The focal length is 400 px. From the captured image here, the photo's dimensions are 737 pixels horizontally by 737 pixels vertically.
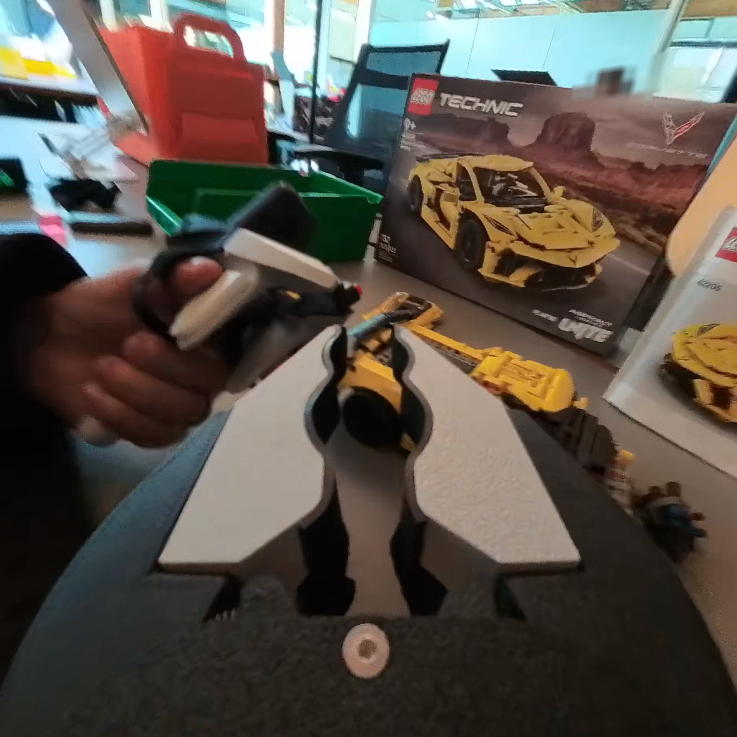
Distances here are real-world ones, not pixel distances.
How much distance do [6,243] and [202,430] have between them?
222 mm

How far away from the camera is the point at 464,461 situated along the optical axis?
0.265 feet

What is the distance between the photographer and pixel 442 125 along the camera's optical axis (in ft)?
1.793

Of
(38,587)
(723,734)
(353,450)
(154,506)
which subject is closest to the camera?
(723,734)

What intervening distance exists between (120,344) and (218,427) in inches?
6.59

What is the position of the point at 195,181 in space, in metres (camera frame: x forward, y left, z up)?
(0.646, 0.272, 0.294)

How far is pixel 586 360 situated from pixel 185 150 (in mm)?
961

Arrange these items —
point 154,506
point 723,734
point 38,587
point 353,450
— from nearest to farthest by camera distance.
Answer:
point 723,734, point 154,506, point 38,587, point 353,450

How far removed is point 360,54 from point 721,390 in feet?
5.065

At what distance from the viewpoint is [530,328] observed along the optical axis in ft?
1.758

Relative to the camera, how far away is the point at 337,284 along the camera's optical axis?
0.498ft

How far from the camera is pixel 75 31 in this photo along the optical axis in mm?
815

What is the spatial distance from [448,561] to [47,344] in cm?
25.6

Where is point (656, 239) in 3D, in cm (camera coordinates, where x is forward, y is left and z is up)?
(42.3, -30.4, 13.5)

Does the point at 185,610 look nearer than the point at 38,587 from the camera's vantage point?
Yes

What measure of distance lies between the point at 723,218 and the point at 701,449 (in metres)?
0.193

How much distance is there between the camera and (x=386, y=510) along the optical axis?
0.252m

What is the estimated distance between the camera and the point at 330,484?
76 mm

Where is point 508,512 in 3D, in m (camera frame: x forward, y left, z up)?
(0.070, -0.025, -0.025)

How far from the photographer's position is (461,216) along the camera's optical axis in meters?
0.560

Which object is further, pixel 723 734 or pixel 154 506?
pixel 154 506

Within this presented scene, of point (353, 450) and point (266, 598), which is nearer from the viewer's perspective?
point (266, 598)

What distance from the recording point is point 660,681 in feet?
0.161
